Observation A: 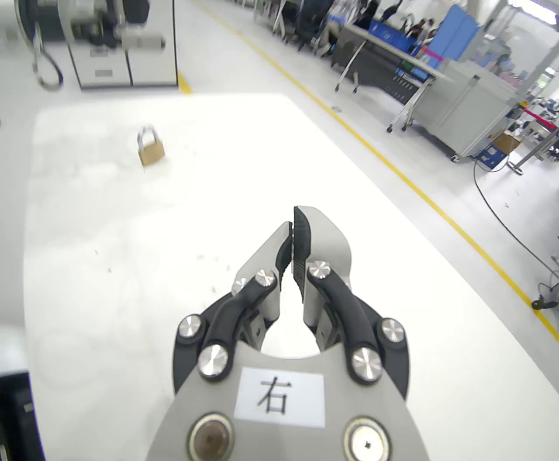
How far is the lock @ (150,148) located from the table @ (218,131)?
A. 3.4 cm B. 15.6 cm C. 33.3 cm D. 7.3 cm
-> B
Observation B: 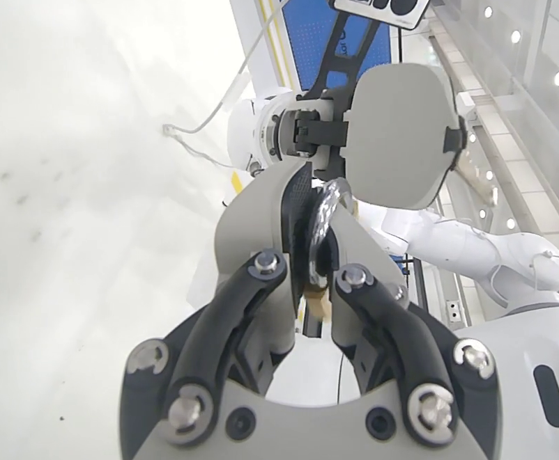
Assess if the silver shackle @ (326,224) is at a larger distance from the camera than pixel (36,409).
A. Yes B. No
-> B
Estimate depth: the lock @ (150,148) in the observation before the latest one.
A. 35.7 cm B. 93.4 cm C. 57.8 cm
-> A
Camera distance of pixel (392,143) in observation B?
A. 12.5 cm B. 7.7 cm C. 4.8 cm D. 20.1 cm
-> A
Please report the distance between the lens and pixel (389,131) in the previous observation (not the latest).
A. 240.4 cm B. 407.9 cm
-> A
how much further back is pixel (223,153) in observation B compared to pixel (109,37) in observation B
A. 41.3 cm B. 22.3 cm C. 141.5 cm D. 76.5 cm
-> B
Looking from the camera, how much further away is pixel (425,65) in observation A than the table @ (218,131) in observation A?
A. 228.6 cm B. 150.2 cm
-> B
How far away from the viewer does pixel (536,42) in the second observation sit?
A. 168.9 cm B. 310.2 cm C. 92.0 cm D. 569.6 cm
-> D
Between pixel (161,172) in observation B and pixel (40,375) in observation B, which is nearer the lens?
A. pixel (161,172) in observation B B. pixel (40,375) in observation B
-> B
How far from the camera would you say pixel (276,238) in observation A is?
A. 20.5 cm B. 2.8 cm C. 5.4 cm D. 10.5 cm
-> D
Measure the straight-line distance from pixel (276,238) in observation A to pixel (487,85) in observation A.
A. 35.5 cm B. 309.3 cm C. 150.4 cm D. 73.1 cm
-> B
